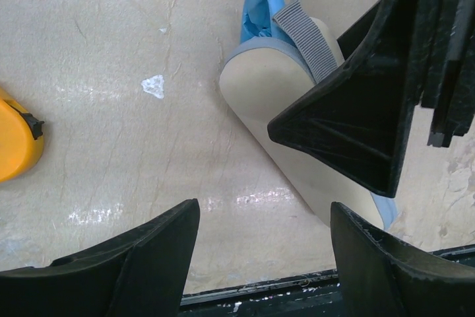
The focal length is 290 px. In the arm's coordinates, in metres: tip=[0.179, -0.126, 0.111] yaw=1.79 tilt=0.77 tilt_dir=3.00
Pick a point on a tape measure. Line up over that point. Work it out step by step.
Tape measure: pixel (18, 135)
Where the gripper would land: (229, 173)
Error right in the image ≈ -0.137 m
Error up in the image ≈ 0.035 m
Image right, in the arm's axes = (cos(yaw), sin(yaw)) = (cos(1.79), sin(1.79)) = (-0.217, 0.976)
Image up, in the arm's axes = (-sin(yaw), cos(yaw)) = (-0.976, -0.217)
Move = error right × image right + error up × image up = -0.137 × (-0.217, 0.976) + 0.035 × (-0.976, -0.217) = (-0.004, -0.141) m
Target = tip + move = (0.179, -0.126) + (-0.004, -0.141) = (0.175, -0.267) m
Distance to move = √((-0.004)² + (-0.141)²) = 0.141 m
Lined up before the move (within 0.02 m)? 0.141 ≥ 0.02, so no
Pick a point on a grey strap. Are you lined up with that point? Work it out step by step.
Grey strap: pixel (291, 18)
Where the gripper would land: (229, 173)
Error right in the image ≈ 0.024 m
Error up in the image ≈ 0.105 m
Image right, in the arm's axes = (cos(yaw), sin(yaw)) = (cos(1.79), sin(1.79)) = (-0.217, 0.976)
Image up, in the arm's axes = (-sin(yaw), cos(yaw)) = (-0.976, -0.217)
Move = error right × image right + error up × image up = 0.024 × (-0.217, 0.976) + 0.105 × (-0.976, -0.217) = (-0.108, 0.001) m
Target = tip + move = (0.179, -0.126) + (-0.108, 0.001) = (0.071, -0.125) m
Distance to move = √((-0.108)² + 0.001²) = 0.108 m
Lined up (within 0.02 m)? 0.108 ≥ 0.02, so no
